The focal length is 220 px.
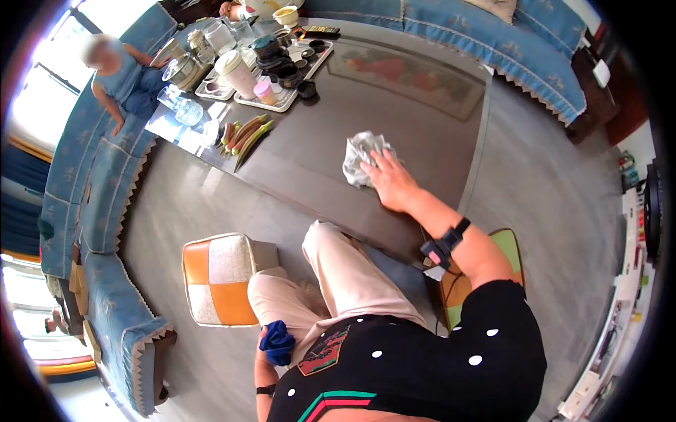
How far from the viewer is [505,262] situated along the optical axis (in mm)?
296

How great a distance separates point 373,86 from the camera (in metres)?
1.65

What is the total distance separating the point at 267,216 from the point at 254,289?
54.4 centimetres

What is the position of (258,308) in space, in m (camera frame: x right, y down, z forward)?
(-0.215, 0.281, 0.571)

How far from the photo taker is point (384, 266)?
3.060 ft

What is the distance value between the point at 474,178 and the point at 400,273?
563 mm

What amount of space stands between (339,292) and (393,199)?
0.27 meters

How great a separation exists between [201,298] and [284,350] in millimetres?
441

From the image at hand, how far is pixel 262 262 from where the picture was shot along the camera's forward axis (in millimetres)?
850

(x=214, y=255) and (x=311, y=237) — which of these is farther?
(x=214, y=255)

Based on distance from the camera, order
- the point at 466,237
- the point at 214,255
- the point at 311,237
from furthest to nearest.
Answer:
1. the point at 214,255
2. the point at 311,237
3. the point at 466,237

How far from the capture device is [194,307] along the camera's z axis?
69.5 cm

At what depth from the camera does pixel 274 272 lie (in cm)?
84.6

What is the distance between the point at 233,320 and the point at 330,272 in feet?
1.50

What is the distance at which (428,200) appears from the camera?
0.40 meters

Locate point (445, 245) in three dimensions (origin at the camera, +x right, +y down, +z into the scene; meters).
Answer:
(0.222, 0.063, 0.377)

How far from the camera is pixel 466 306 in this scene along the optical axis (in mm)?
495

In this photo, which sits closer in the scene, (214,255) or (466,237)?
(466,237)

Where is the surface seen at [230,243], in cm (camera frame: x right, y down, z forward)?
(-35.5, 10.5, 70.3)

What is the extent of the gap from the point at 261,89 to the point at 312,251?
19.10 inches

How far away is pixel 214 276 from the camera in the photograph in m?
0.67

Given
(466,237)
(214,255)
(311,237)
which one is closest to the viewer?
(466,237)
